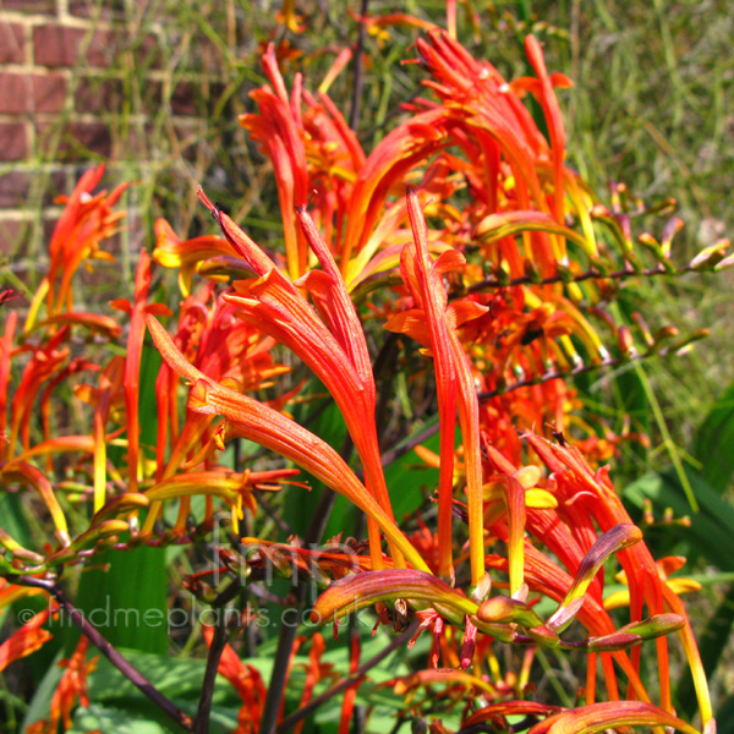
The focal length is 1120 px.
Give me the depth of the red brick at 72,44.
1.739 meters
